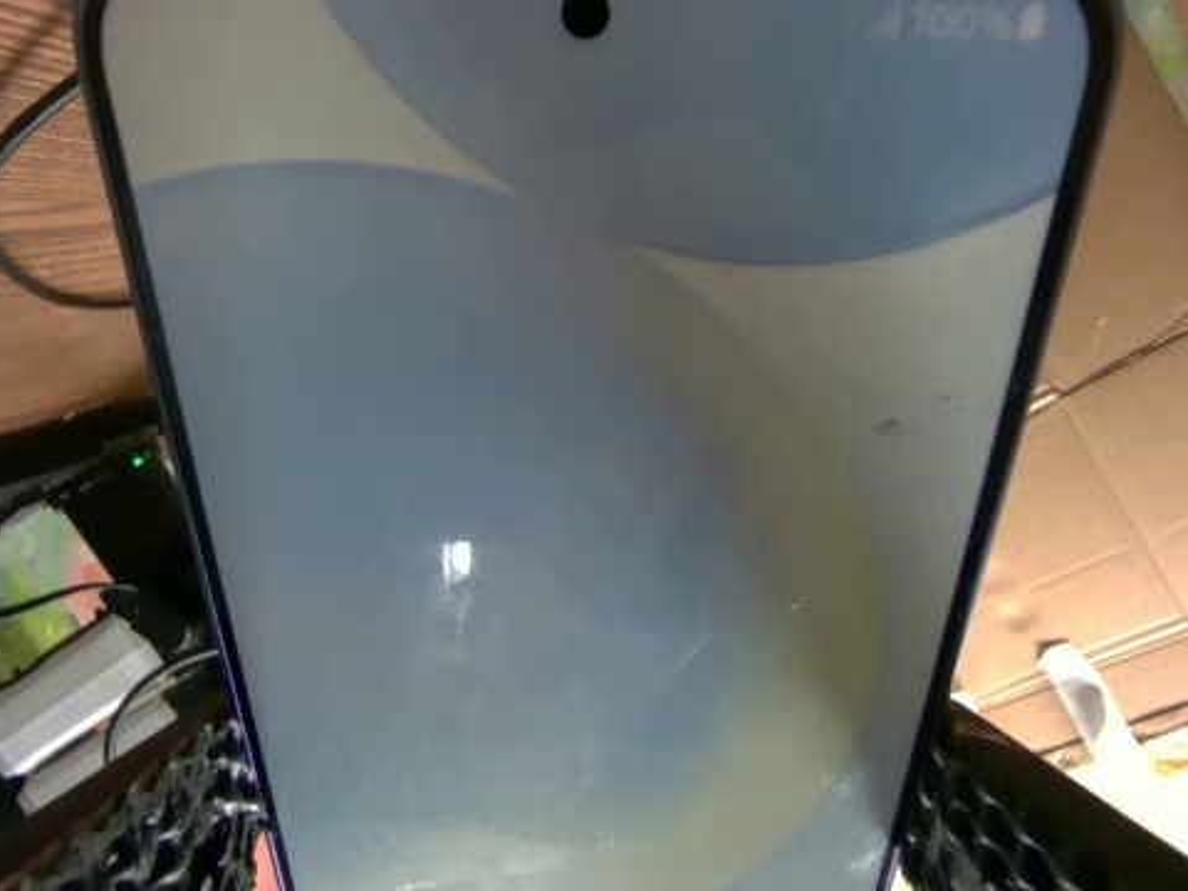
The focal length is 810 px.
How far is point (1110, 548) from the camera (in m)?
0.872
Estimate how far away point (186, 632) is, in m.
0.468
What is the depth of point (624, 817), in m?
0.090
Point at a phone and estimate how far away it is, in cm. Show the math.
Location: (595, 496)
Edges: (176, 445), (1018, 445)
Size in the image = 1018 - 176 = 842 px
True size ≈ 7.5 cm
Distance = focal length · true size / size in the image = 810 · 7.5 / 842 = 7.2 cm
